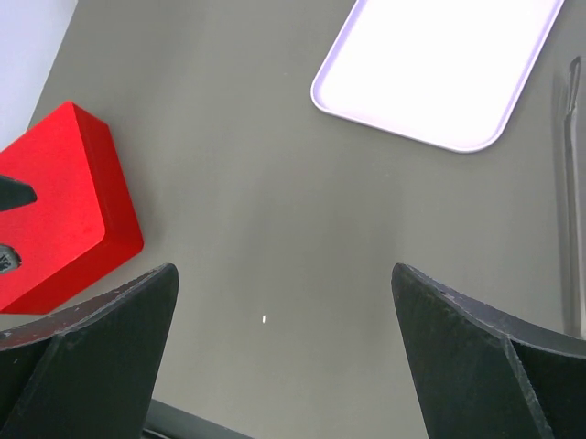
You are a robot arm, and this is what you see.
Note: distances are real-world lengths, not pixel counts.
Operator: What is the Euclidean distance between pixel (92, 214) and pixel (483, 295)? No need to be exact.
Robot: 45 cm
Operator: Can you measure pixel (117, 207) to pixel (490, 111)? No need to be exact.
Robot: 46 cm
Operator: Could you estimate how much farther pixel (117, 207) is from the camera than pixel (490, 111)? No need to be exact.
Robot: 10 cm
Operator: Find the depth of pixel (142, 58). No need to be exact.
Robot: 59 cm
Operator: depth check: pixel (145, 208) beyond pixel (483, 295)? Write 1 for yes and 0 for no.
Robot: 1
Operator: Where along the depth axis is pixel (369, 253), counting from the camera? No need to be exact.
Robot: 38 cm
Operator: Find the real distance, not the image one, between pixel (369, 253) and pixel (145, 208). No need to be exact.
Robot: 32 cm
